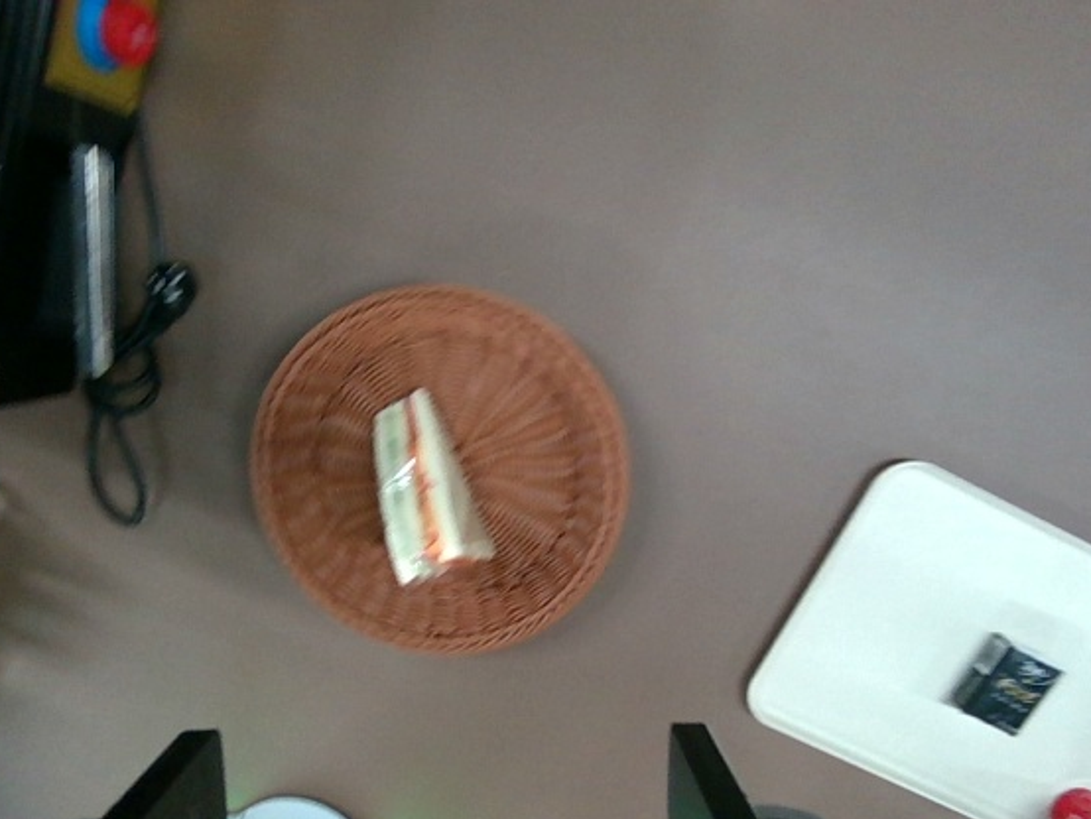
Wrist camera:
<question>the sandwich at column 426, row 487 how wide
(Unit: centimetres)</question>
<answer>6.9 cm</answer>
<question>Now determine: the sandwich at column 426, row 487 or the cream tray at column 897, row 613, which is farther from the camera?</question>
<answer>the cream tray</answer>
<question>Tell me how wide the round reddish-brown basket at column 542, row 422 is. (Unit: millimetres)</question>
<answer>295 mm</answer>
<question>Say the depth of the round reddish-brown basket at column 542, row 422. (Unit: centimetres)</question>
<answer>61.9 cm</answer>
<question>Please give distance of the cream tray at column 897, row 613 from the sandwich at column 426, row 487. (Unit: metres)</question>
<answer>0.416 m</answer>
